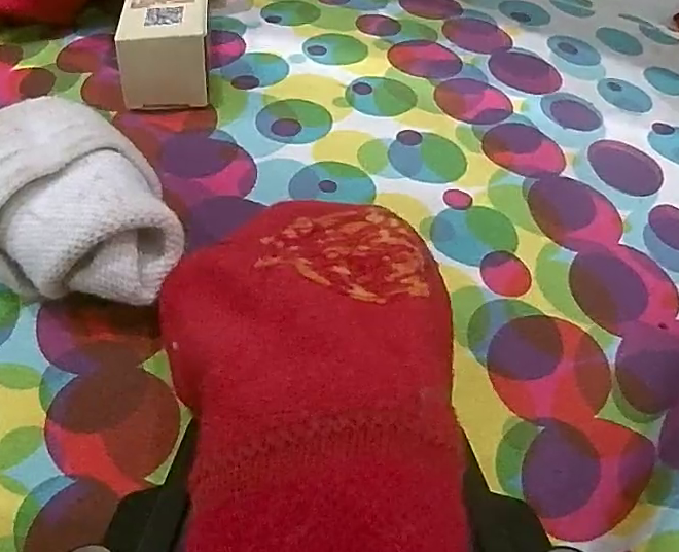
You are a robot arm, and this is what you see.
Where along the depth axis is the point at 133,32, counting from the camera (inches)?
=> 7.0 inches.
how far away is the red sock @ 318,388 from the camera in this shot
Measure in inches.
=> 3.5 inches.
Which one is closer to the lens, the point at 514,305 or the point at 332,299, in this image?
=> The point at 332,299.
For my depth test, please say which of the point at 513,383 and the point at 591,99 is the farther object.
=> The point at 591,99.
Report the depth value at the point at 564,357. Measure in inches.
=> 5.8 inches.
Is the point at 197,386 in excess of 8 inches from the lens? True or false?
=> False.
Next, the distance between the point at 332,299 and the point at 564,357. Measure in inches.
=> 2.8 inches.
